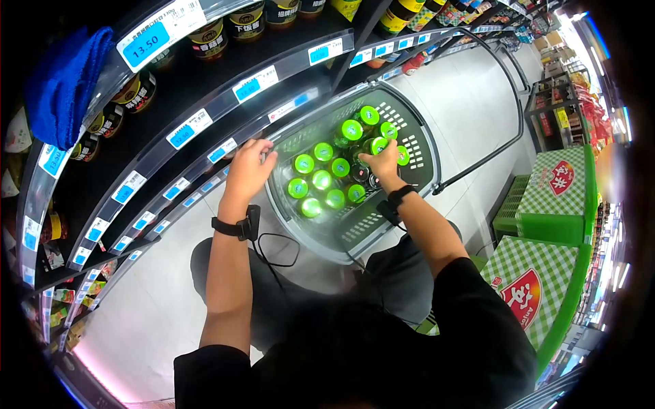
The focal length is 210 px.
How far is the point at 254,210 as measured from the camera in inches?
15.50

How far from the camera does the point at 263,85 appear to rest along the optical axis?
31.5cm

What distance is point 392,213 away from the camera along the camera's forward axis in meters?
0.479

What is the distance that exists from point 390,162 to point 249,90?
36.4 cm

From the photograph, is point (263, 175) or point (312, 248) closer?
point (263, 175)

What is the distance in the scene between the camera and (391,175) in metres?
0.477

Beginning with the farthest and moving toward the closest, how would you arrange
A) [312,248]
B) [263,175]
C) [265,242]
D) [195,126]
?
[265,242], [312,248], [263,175], [195,126]

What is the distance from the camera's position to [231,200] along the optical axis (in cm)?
33.6

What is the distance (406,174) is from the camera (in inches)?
27.60

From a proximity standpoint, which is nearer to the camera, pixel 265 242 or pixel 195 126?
pixel 195 126

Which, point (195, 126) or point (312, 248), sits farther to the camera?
point (312, 248)

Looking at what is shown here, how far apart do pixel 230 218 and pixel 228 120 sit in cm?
19.0

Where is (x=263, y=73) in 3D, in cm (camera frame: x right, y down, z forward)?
(-9.6, -19.9, 29.6)

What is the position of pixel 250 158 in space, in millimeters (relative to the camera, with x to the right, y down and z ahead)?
(-126, -63, 354)

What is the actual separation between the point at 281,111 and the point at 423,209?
1.373 feet

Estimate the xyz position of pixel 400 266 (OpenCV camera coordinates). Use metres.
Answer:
(0.234, 0.216, 0.565)

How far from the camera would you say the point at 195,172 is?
18.48 inches

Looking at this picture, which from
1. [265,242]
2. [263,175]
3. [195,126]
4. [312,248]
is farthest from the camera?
[265,242]

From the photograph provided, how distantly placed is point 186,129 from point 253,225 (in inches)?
8.74

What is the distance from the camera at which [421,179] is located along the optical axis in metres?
0.619

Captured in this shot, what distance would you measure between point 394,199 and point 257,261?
342 millimetres

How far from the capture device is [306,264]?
841 mm

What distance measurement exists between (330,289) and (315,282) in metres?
0.078
